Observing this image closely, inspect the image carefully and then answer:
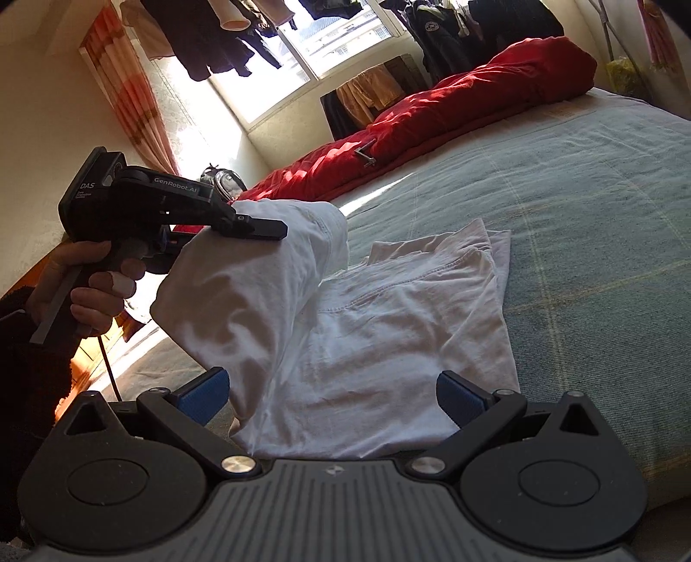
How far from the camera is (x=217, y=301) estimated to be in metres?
0.207

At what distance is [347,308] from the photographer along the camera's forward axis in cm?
36.8

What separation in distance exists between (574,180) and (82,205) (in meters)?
0.509

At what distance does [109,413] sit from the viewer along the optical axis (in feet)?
0.223

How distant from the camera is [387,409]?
22.2 centimetres

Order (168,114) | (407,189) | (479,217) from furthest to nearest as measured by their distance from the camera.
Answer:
(168,114), (407,189), (479,217)

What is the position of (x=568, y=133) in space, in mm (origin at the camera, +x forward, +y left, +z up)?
(416, -427, 301)

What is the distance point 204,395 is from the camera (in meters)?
0.109

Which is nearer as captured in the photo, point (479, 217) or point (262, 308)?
point (262, 308)

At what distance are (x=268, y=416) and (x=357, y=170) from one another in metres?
0.780

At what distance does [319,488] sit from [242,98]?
304.0cm

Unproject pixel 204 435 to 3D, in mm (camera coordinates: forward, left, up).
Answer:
(69, 32, -33)

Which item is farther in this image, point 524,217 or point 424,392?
point 524,217

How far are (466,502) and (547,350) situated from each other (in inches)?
7.54

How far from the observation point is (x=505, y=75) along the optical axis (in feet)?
1.973

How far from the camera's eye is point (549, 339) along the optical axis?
19.3 cm

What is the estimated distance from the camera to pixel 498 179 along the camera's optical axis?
42.2cm

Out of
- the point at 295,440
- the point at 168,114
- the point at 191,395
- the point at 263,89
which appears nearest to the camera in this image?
the point at 191,395

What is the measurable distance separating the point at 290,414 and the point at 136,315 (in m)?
1.184

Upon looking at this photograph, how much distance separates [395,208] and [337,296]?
0.256 metres

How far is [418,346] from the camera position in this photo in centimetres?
26.0

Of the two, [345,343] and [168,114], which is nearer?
[345,343]

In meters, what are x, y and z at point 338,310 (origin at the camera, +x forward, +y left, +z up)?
(0.373, -0.003, -0.015)
